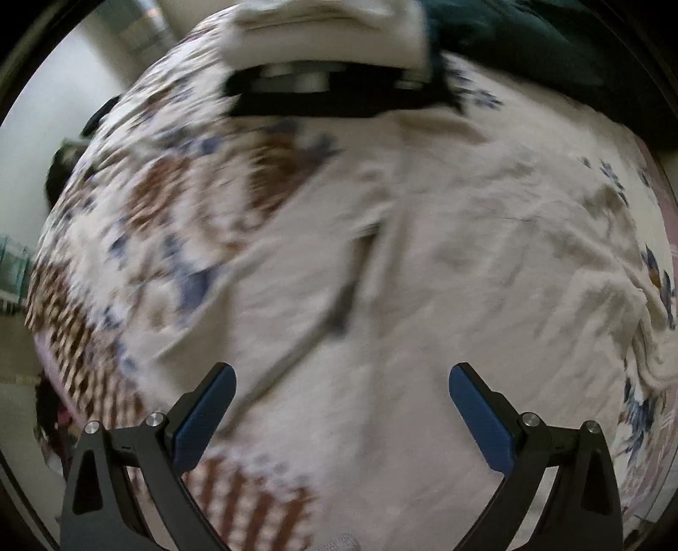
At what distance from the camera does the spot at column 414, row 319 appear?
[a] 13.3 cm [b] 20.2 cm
[b] 20.2 cm
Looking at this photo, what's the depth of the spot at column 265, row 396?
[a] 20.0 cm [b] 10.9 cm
[a] 20.0 cm
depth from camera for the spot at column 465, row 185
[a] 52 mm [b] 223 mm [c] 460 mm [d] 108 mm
[b] 223 mm
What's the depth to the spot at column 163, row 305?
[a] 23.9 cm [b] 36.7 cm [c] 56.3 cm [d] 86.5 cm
[a] 23.9 cm
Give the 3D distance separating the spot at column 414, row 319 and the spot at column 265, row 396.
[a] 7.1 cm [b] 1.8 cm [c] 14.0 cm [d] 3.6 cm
[c] 14.0 cm
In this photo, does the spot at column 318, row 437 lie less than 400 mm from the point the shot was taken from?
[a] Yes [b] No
[a] Yes
